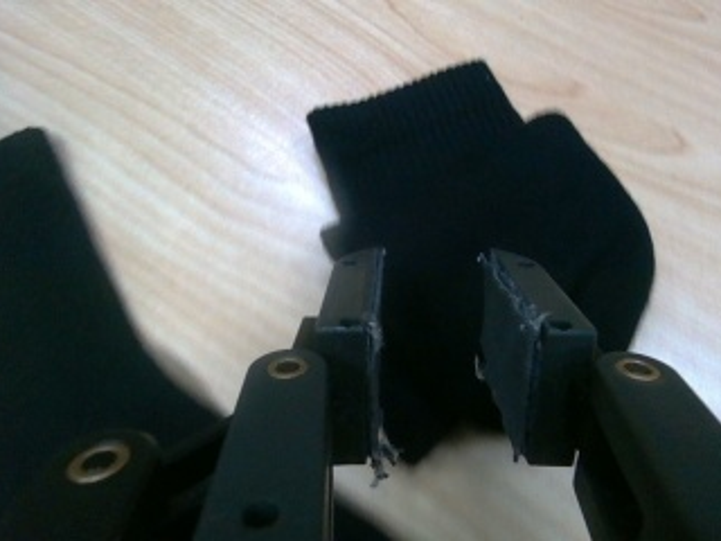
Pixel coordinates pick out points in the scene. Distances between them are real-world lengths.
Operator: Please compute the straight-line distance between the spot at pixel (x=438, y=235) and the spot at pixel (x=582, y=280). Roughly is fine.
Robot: 45 millimetres.
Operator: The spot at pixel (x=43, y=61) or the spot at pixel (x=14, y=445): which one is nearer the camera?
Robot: The spot at pixel (x=14, y=445).
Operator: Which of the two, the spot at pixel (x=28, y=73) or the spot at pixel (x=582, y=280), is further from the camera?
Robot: The spot at pixel (x=28, y=73).
